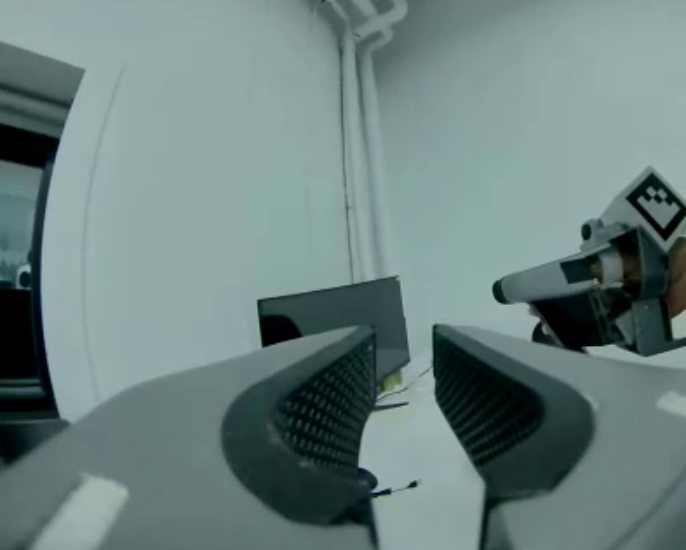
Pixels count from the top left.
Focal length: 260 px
Prompt: Is the surface at (646, 242) more in the foreground than the surface at (174, 134)?
A: No B: Yes
Response: B

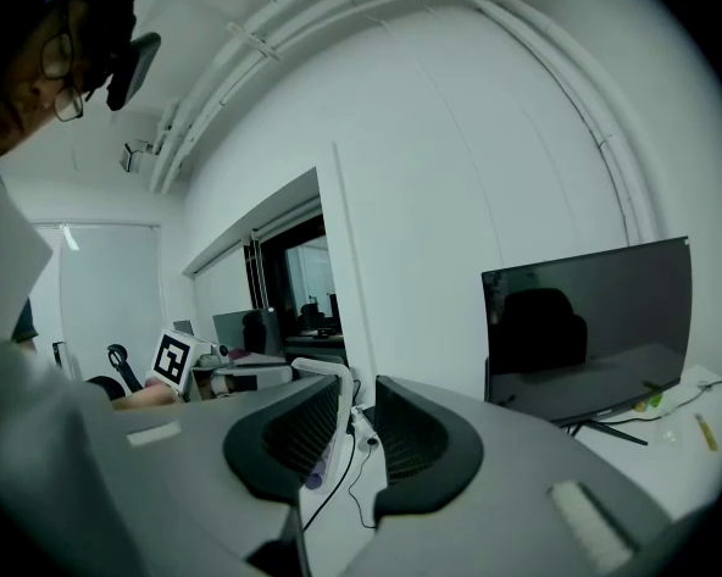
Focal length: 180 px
Prompt: Is the surface at (205, 294) more in the foreground than the surface at (304, 442)?
A: Yes B: No
Response: B

